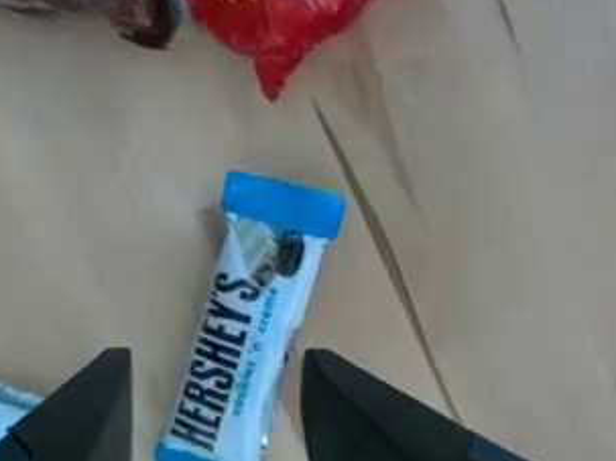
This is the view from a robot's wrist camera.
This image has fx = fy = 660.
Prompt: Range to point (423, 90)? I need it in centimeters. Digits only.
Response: 19.8

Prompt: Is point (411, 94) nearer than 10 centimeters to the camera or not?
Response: No

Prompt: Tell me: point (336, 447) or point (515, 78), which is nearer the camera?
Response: point (336, 447)

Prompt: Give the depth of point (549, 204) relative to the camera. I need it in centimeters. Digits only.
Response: 20.1

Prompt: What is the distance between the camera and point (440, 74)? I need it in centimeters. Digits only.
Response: 19.8

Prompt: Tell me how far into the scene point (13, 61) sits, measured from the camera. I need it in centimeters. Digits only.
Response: 19.0

